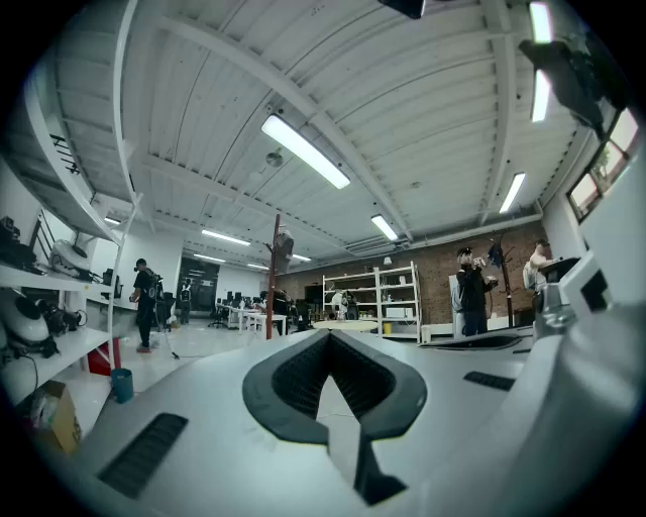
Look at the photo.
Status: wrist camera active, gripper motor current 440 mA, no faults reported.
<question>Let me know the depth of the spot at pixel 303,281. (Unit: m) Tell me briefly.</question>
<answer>4.76 meters, roughly.</answer>
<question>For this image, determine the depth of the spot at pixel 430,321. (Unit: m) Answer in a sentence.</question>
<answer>The camera is 2.71 meters from the spot at pixel 430,321.</answer>
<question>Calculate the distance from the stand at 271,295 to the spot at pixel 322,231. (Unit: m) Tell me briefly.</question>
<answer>Straight line: 2.56 meters.</answer>
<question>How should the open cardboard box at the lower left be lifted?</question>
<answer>It should be supported from underneath and kept upright so that its contents do not spill.</answer>
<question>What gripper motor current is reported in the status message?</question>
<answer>The reported gripper motor current is 440 mA.</answer>
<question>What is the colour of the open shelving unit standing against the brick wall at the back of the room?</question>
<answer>The open shelving unit against the brick wall is white.</answer>
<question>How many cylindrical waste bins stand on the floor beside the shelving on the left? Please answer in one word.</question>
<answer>One</answer>
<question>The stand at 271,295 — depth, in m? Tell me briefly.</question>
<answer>Around 0.75 meters.</answer>
